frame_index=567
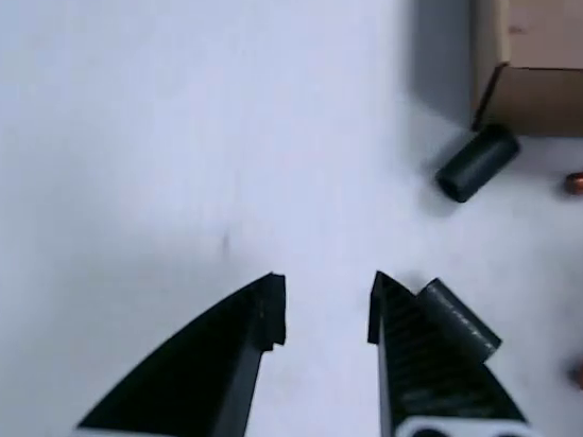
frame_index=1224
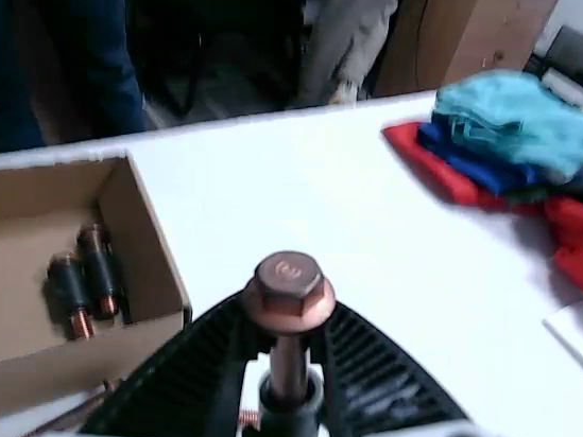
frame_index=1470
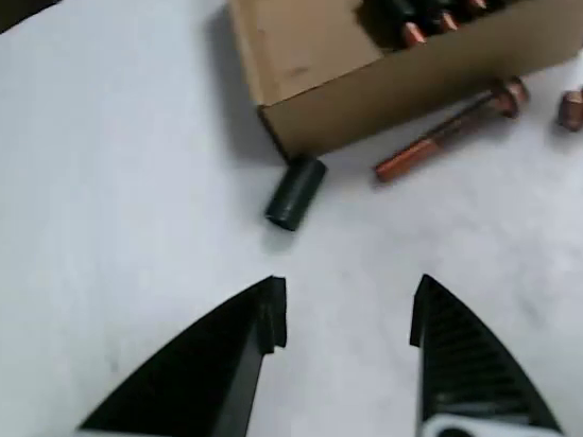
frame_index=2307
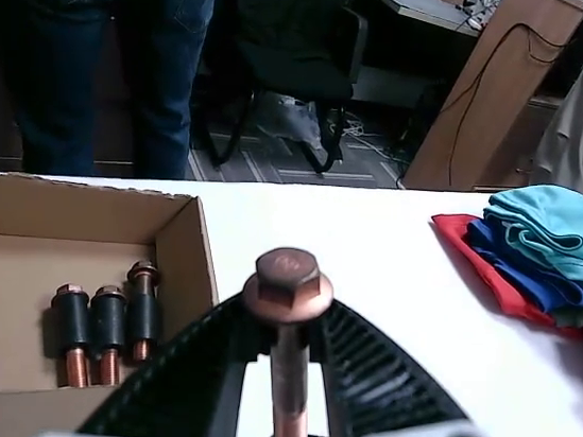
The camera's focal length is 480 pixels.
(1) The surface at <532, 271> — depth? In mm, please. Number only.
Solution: 451
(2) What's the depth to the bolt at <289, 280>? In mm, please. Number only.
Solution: 115
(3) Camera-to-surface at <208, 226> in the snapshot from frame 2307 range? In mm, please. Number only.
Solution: 407
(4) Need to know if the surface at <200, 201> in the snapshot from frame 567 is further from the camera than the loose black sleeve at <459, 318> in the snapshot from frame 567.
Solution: Yes
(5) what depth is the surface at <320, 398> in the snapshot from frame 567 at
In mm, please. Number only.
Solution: 192
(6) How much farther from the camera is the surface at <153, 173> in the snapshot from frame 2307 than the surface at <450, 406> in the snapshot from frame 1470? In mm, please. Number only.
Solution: 928
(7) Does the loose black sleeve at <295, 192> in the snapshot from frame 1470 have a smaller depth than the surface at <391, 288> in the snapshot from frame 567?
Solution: No
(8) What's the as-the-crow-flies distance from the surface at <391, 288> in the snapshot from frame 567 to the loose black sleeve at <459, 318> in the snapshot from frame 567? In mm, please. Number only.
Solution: 65
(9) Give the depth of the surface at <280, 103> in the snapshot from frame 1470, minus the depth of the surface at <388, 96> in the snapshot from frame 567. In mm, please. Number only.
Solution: -33
